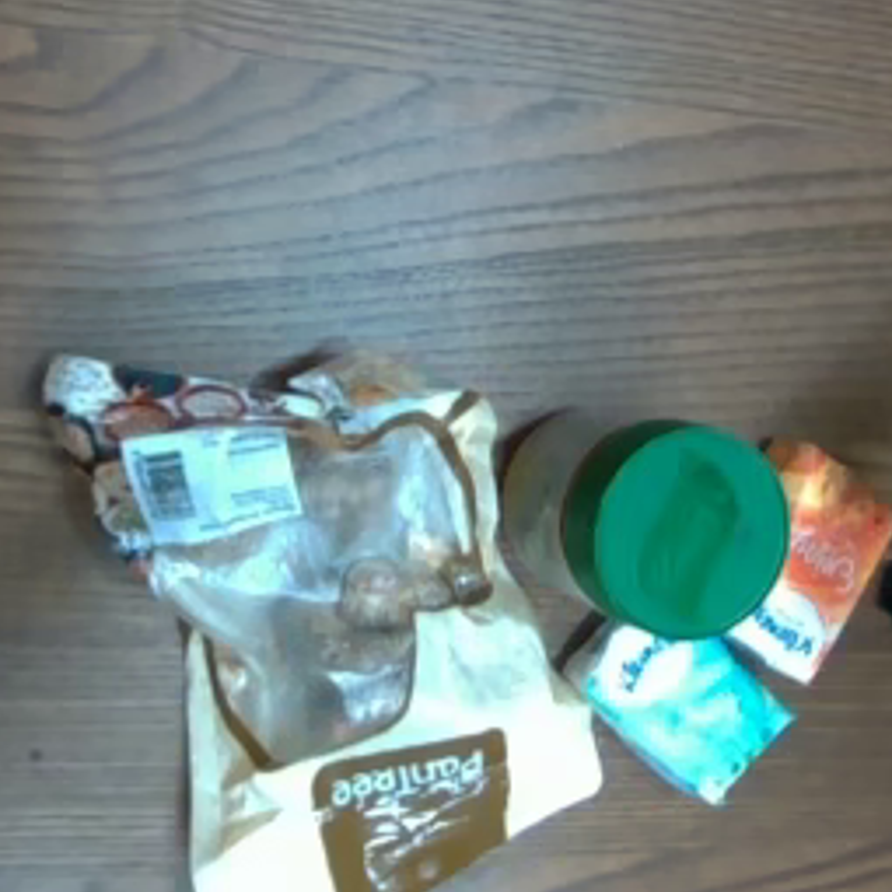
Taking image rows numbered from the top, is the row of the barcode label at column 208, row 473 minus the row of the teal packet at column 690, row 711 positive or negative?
Negative.
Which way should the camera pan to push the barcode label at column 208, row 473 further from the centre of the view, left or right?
Right.
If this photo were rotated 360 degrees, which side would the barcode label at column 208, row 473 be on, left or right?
Left.
